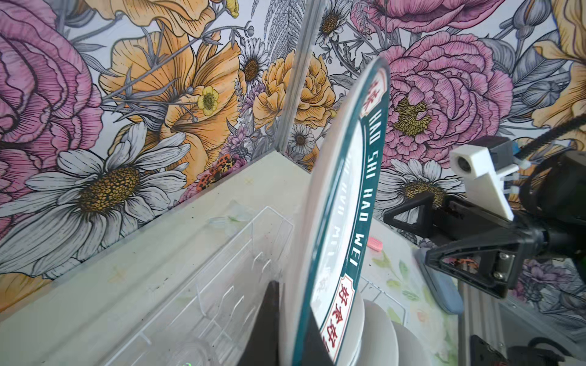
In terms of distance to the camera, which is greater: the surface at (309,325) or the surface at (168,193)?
the surface at (168,193)

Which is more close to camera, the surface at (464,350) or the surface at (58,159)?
the surface at (58,159)

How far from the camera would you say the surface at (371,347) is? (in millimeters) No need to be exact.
276 mm

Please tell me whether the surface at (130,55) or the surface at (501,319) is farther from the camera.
the surface at (501,319)

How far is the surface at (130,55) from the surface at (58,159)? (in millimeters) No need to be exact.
182 mm

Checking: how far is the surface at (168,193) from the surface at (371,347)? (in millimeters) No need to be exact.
510 mm

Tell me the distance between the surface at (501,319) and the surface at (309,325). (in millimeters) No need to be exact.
788 mm

